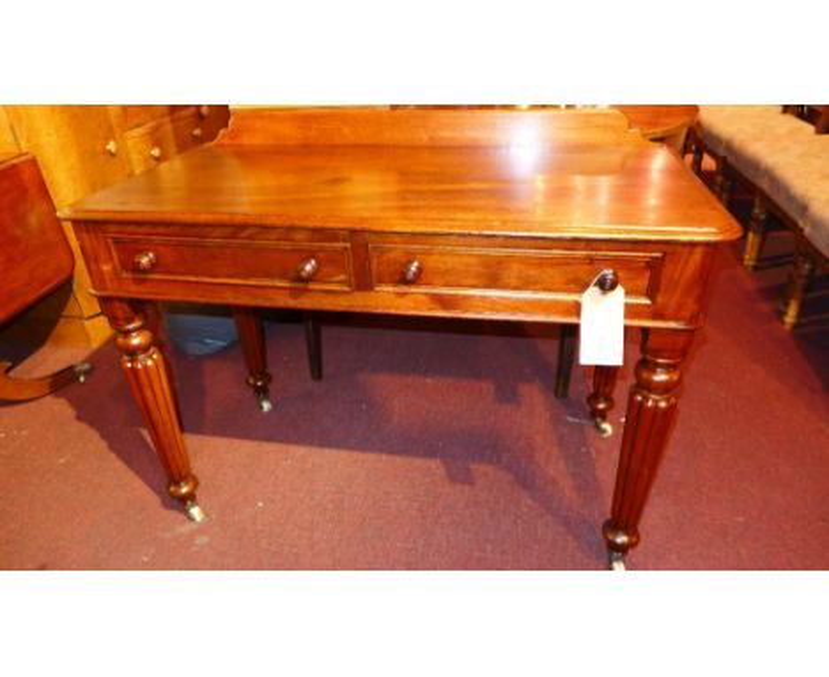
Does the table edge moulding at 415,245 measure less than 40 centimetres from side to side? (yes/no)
No

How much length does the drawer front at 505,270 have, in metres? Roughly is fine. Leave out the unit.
0.43

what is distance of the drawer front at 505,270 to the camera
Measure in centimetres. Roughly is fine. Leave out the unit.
118

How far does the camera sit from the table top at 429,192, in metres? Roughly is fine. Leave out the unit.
1.27

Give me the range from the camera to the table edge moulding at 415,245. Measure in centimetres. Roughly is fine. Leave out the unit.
119

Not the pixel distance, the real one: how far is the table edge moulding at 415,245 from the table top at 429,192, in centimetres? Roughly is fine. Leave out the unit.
12

